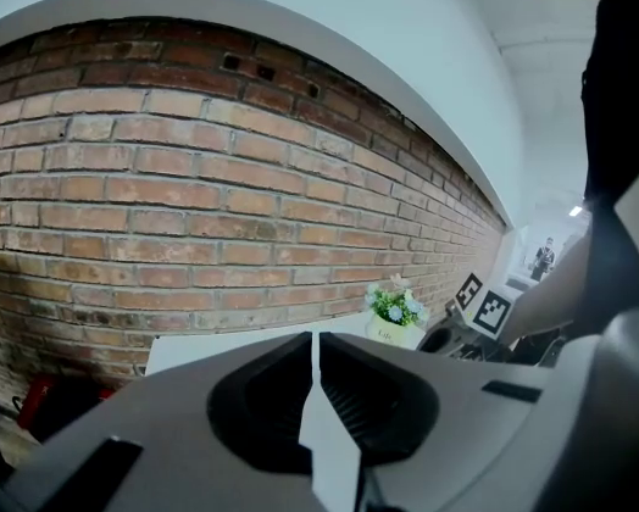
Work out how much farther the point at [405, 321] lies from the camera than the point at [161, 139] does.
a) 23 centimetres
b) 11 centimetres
a

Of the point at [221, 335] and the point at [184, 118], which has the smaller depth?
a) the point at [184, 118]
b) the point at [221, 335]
a

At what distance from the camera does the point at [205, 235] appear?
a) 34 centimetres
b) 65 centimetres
a

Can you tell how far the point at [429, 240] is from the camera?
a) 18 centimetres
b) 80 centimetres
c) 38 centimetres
b

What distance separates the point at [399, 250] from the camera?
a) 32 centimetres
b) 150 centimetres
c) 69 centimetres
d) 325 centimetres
c

